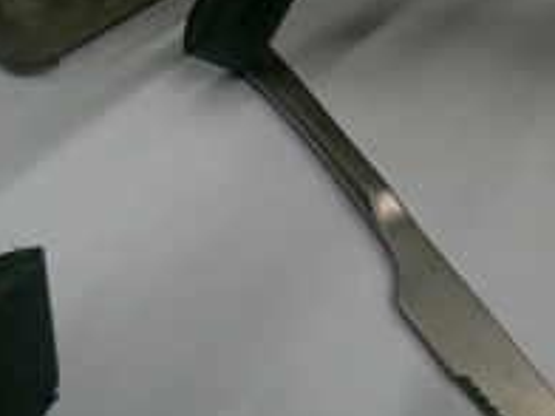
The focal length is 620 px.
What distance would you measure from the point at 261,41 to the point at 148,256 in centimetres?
8.4

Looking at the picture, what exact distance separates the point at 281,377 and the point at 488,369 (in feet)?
0.173

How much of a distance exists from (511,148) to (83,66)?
15.7 centimetres

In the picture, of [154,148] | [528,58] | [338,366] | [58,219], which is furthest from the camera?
[528,58]

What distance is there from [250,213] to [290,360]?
0.164 feet

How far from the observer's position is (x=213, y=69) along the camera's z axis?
0.232 metres

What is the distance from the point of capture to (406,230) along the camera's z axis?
18.2cm

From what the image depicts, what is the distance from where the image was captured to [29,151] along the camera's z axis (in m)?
0.194

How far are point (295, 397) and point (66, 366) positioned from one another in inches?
2.18

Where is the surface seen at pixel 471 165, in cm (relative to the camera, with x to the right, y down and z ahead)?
(6.6, -1.4, 20.8)

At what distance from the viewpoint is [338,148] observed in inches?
7.97

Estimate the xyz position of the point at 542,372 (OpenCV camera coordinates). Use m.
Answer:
(0.069, 0.043, 0.156)

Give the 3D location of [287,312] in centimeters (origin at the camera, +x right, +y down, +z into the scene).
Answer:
(0.3, 2.8, 16.2)

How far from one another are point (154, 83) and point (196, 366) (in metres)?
0.114

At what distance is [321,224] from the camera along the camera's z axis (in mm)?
184

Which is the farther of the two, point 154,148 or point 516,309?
point 154,148

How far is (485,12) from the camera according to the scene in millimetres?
281

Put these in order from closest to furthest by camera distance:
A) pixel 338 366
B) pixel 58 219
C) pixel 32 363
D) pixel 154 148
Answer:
pixel 32 363
pixel 338 366
pixel 58 219
pixel 154 148

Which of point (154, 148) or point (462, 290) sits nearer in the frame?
point (462, 290)

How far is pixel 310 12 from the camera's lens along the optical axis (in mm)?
265

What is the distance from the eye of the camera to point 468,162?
0.686 ft

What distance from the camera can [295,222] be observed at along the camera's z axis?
0.184 metres

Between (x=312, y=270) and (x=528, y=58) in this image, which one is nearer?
(x=312, y=270)
